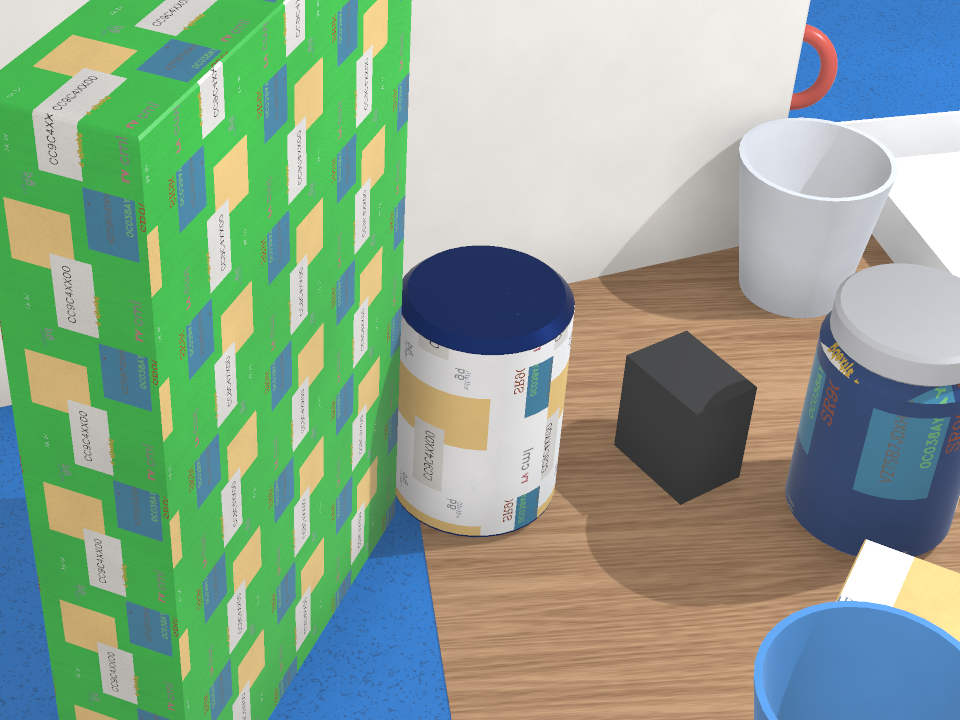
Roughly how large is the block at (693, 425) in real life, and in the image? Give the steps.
True size ≈ 7.0 cm
Edges: (624, 369), (741, 464)
Size in the image = √((741 - 624)² + (464 - 369)²) = 151 px
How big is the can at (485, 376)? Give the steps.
True size ≈ 12.6 cm
Edges: (480, 536), (490, 246)
Size in the image = √((490 - 480)² + (536 - 246)²) = 290 px
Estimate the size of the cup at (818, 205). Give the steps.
True size ≈ 10.3 cm
Edges: (818, 119), (818, 316)
Size in the image = 316 - 119 = 197 px
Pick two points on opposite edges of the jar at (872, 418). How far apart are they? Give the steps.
True size ≈ 11.8 cm
Edges: (872, 267), (872, 541)
Size in the image = 541 - 267 = 274 px
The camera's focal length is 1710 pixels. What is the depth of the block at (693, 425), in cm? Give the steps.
Depth = focal length · true size / size in the image = 1710 · 7.0 / 151 = 79.3 cm
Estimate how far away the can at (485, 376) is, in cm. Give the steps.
Depth = focal length · true size / size in the image = 1710 · 12.6 / 290 = 74.3 cm
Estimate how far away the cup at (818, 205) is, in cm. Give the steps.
Depth = focal length · true size / size in the image = 1710 · 10.3 / 197 = 89.4 cm
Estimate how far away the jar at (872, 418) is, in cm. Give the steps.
Depth = focal length · true size / size in the image = 1710 · 11.8 / 274 = 73.6 cm
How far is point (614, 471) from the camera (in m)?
0.79
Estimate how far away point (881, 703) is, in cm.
63.7
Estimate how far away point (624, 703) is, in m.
0.68
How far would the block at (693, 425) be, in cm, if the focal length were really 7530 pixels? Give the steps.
Depth = focal length · true size / size in the image = 7530 · 7.0 / 151 = 349.1 cm
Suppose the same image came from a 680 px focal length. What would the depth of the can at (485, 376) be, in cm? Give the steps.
Depth = focal length · true size / size in the image = 680 · 12.6 / 290 = 29.5 cm
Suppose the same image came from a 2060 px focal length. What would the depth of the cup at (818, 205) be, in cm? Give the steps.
Depth = focal length · true size / size in the image = 2060 · 10.3 / 197 = 107.7 cm
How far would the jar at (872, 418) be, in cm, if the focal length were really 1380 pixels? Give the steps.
Depth = focal length · true size / size in the image = 1380 · 11.8 / 274 = 59.4 cm
